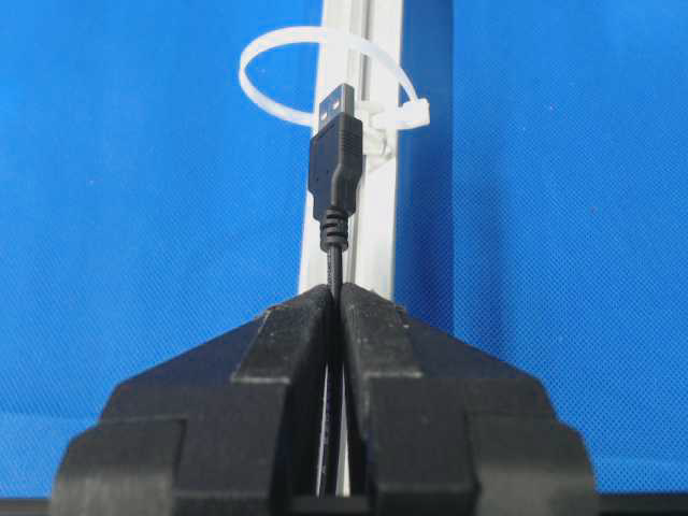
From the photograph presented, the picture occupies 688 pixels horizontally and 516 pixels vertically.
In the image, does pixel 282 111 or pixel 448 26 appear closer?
pixel 282 111

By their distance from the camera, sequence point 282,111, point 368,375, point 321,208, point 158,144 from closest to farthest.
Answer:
point 368,375
point 321,208
point 282,111
point 158,144

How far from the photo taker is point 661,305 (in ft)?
0.792

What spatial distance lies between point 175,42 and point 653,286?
0.205 m

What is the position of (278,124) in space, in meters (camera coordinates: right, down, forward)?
(-0.023, -0.055, 0.269)

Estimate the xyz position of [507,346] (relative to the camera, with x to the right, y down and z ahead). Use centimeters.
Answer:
(5.7, 2.7, 23.6)

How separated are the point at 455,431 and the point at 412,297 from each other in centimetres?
16.3

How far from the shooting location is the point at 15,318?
0.237 m

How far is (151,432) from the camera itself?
3.11 inches

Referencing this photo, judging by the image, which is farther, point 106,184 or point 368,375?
point 106,184

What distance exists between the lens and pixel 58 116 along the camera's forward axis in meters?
0.269

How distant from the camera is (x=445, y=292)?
0.797 feet

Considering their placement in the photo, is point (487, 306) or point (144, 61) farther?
point (144, 61)

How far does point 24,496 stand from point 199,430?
0.544ft

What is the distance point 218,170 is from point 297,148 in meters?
0.031

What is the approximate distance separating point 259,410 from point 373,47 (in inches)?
5.21

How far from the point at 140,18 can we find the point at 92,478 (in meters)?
0.257

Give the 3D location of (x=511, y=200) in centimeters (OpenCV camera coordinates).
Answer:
(6.3, -2.5, 25.8)

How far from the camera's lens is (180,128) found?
0.268 meters

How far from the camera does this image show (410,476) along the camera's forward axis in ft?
0.251

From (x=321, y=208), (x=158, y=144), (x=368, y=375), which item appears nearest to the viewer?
(x=368, y=375)

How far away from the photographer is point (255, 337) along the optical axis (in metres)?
0.112

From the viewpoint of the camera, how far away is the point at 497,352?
23.5cm
